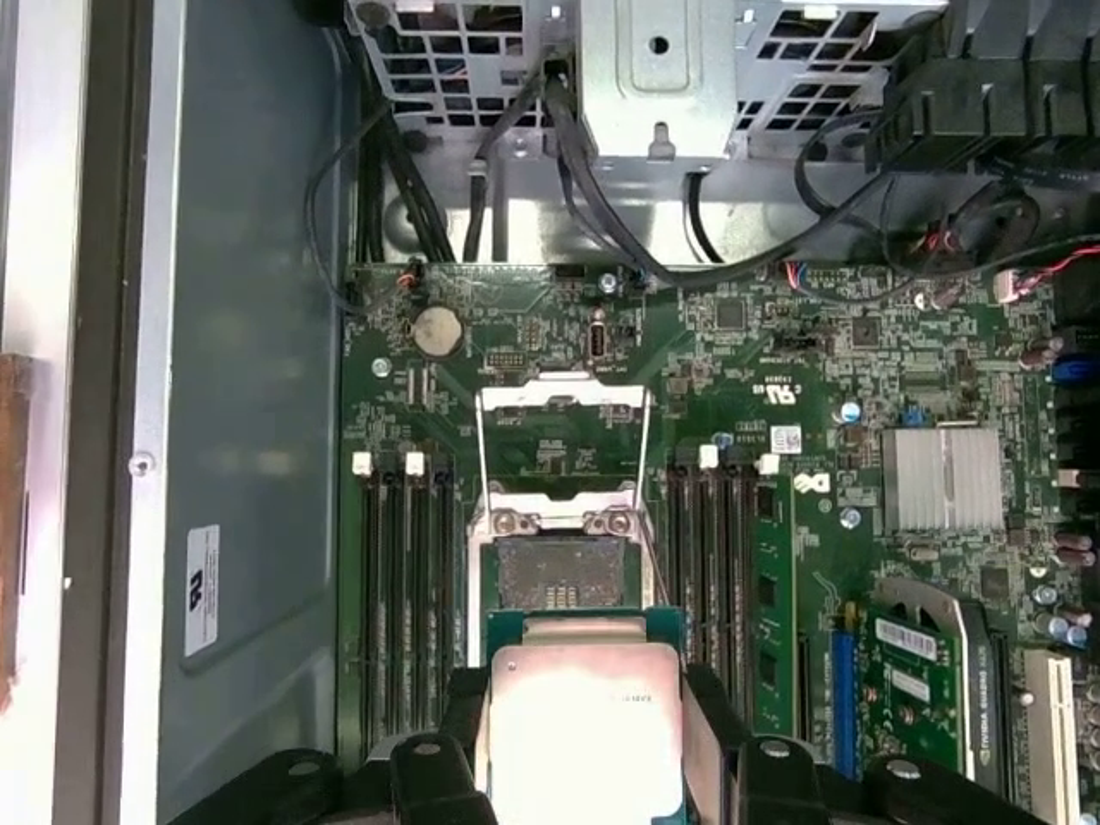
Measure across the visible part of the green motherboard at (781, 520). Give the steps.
Physical size ≈ 29.7 cm
Opposite edges: (338, 514), (1050, 524)
Apparent size = √((1050 - 338)² + (524 - 514)²) = 712 px
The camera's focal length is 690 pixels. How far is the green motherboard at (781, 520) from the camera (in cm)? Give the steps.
Depth = focal length × physical size / apparent size = 690 × 29.7 / 712 = 28.8 cm
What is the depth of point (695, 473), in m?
0.275
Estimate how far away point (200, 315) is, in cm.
16.5
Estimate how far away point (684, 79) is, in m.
0.210
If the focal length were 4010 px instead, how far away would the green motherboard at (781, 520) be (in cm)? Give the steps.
Depth = focal length × physical size / apparent size = 4010 × 29.7 / 712 = 167.3 cm
